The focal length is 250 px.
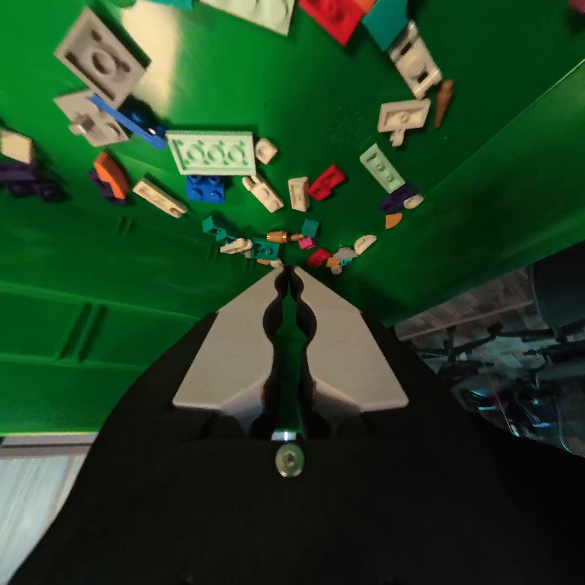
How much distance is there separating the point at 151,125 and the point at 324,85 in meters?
0.07

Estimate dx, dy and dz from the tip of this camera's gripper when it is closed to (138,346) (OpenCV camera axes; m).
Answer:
(-0.072, 0.040, -0.038)

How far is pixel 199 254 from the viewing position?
14.6 cm

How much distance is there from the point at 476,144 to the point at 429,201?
27 mm

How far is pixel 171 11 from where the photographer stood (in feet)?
0.23

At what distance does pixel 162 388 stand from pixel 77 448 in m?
2.41

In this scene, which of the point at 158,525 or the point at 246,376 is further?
the point at 246,376

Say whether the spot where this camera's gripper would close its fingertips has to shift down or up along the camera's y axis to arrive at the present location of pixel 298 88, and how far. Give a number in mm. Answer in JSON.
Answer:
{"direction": "up", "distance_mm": 56}

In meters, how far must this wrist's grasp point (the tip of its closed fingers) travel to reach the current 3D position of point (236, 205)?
0.05

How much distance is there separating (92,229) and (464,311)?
7.103 ft

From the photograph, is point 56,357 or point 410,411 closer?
point 410,411

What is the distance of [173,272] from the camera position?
0.13m

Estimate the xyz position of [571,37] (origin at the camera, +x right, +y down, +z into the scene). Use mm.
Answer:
(85, -78, 75)

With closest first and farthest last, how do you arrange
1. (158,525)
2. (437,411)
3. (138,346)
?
(158,525) < (437,411) < (138,346)

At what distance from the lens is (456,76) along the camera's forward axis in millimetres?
83

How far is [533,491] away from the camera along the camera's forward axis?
20.1 centimetres

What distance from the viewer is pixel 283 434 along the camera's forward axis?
0.61m

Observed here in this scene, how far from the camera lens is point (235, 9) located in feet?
0.22

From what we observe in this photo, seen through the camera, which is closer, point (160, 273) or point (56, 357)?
point (56, 357)

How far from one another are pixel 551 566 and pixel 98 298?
1.066 feet

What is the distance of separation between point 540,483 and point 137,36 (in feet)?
1.22

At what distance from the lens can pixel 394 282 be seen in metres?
0.13

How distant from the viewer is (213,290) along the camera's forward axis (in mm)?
142

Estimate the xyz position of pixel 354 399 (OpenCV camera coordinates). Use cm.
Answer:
(1.6, 2.9, 6.5)

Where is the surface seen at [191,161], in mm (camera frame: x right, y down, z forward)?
(-42, -54, 102)

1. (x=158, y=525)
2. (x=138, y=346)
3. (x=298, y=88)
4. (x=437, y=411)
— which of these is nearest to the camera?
(x=158, y=525)

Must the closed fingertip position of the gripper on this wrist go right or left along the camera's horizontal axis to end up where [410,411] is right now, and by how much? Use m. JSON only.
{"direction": "right", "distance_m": 0.030}
